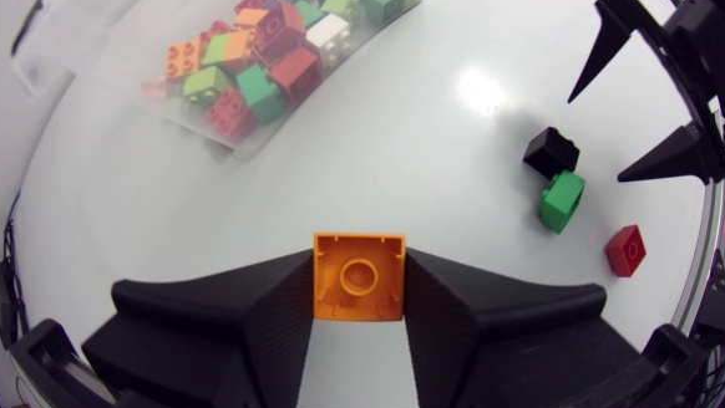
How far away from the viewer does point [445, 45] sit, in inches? ~8.1 in
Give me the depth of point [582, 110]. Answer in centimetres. ~19.0 cm
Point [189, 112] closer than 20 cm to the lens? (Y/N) Y
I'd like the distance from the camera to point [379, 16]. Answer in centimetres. ~18.9 cm
